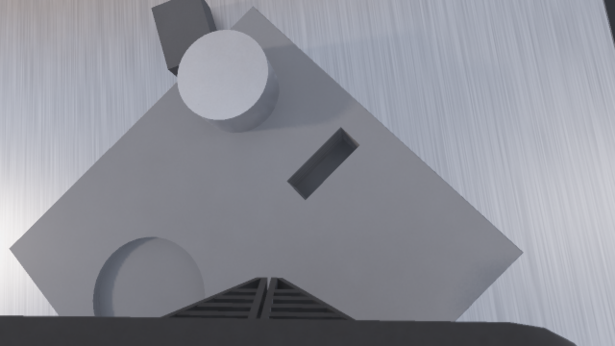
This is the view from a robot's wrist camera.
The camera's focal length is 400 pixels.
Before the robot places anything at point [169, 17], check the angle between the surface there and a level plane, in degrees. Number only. 0
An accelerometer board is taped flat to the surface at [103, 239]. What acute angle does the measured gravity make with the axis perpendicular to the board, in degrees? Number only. 0
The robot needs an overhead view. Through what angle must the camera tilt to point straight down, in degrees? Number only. 12
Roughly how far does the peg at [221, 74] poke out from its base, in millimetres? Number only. 21
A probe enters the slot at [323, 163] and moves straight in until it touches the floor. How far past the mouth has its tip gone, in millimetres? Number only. 23
